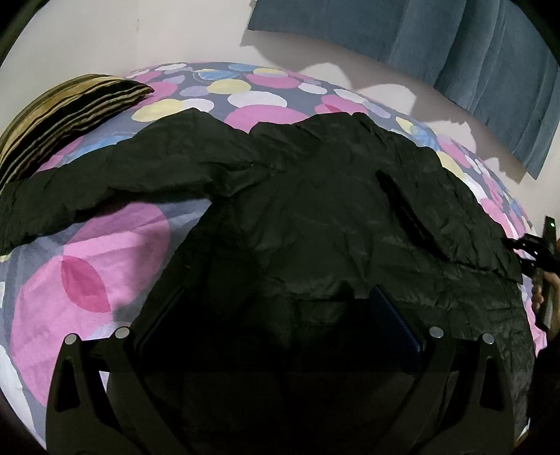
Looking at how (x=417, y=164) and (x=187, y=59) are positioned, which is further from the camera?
(x=187, y=59)

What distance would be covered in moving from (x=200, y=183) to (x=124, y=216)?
0.090m

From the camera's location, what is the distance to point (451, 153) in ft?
1.492

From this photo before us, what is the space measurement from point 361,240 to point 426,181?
0.759 ft

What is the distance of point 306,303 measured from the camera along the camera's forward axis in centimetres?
11.8

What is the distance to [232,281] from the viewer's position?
12.4cm

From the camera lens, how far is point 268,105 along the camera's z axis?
1.191ft

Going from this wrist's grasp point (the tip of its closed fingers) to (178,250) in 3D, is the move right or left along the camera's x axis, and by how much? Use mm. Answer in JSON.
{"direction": "left", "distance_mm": 71}

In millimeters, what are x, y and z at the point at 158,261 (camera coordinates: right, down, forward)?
(-93, 27, 145)

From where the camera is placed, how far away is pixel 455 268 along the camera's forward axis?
0.186m

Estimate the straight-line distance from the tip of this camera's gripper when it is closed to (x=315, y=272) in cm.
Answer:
2.4

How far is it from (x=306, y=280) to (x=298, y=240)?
33 millimetres

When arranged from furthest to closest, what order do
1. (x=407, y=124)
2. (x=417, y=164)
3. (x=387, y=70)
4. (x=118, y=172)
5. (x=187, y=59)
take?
(x=187, y=59) → (x=387, y=70) → (x=407, y=124) → (x=417, y=164) → (x=118, y=172)

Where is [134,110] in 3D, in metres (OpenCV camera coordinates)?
(-0.281, -0.223, 0.300)

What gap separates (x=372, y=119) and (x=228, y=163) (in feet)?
1.360

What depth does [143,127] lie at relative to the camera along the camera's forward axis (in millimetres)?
264

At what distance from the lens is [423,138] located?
0.454 meters

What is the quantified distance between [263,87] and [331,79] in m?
0.354

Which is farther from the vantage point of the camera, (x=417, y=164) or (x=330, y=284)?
(x=417, y=164)

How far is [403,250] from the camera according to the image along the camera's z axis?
0.175m

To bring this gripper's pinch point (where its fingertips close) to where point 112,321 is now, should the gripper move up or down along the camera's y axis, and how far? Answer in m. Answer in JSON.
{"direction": "down", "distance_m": 0.032}

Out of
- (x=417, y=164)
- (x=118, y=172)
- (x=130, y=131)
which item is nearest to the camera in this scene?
(x=118, y=172)

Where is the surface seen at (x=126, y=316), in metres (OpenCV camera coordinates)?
(-0.107, 0.063, 0.113)

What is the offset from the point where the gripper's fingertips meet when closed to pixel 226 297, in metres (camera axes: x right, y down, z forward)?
(-0.031, 0.006, -0.013)

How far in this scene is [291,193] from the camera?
18.3cm

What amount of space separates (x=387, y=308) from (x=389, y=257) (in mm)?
86

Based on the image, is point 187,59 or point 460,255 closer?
point 460,255
